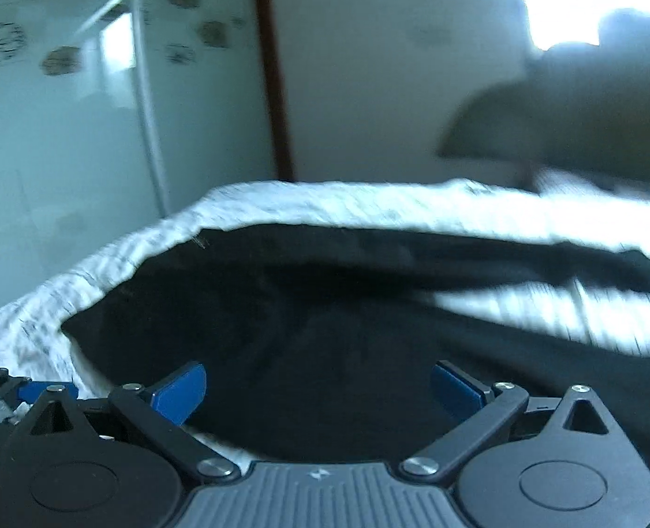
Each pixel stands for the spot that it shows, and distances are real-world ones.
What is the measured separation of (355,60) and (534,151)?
88.6 cm

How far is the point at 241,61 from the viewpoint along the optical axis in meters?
1.346

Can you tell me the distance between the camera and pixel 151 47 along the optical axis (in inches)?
35.56

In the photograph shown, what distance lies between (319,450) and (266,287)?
17.9 centimetres

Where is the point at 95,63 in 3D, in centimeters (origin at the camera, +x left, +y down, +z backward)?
(67.7, -61.0, -74.0)

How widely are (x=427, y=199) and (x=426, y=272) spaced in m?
0.335

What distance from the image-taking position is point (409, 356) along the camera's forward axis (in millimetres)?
245

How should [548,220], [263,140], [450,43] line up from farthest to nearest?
[263,140]
[450,43]
[548,220]

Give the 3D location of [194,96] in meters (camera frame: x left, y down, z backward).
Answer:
(0.480, -0.625, -1.120)

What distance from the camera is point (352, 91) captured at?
1.482 meters

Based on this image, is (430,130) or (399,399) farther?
(430,130)

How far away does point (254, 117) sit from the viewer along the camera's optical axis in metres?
1.487

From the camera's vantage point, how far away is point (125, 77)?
854mm

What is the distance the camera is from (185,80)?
1069 millimetres

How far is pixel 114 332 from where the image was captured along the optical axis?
0.305 meters

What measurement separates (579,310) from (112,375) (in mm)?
414

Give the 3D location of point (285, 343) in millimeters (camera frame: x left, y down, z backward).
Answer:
(32, 64, -275)

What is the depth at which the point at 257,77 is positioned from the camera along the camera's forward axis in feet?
4.788

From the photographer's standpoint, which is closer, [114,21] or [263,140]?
[114,21]

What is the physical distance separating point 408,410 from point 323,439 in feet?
0.186

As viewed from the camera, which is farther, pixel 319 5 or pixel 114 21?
pixel 319 5

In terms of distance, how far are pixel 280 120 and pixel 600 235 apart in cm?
154.2

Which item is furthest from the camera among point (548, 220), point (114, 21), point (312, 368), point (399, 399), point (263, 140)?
point (263, 140)
